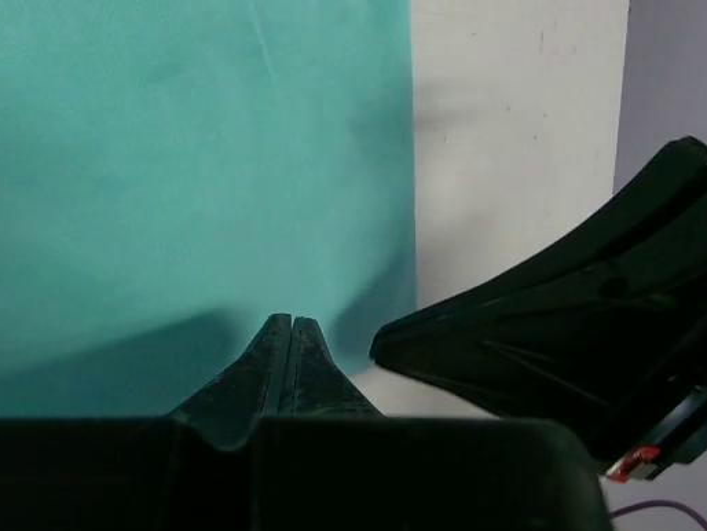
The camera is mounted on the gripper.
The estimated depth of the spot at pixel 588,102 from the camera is 19.5 in.
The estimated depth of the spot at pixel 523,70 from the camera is 15.6 in.
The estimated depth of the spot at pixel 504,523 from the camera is 1.2 in.
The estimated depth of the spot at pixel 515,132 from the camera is 15.9 in.
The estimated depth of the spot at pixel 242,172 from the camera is 7.9 in.
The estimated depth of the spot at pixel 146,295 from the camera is 7.1 in.
